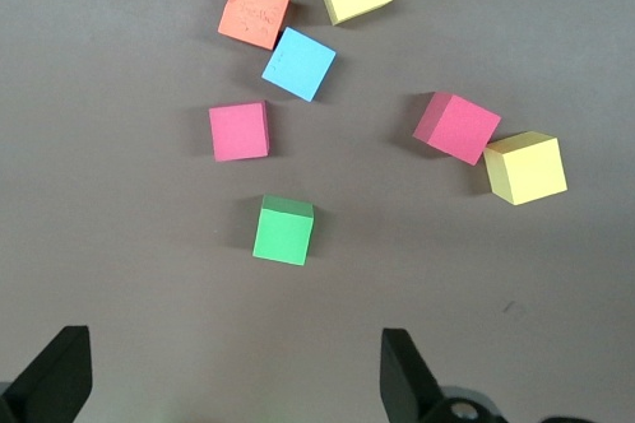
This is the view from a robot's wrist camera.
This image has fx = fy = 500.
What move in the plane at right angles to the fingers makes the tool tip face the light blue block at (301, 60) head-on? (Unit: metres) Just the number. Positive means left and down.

[-0.047, -0.151]

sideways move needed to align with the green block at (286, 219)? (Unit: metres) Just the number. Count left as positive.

-0.032

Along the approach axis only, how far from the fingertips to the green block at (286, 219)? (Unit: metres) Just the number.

0.405

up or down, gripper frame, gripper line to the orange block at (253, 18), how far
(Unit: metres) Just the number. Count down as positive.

-0.195

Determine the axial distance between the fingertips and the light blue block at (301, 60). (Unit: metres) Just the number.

0.381

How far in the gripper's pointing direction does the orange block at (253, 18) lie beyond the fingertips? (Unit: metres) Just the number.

0.380

